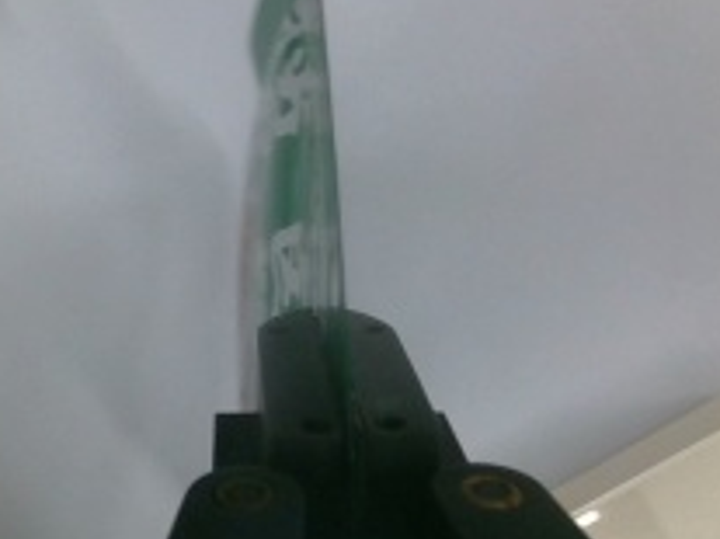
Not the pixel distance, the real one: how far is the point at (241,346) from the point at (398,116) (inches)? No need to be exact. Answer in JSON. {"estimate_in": 5}
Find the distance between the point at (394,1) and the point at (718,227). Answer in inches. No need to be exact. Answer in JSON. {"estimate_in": 7}
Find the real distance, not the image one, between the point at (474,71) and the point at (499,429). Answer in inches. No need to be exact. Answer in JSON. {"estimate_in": 6}
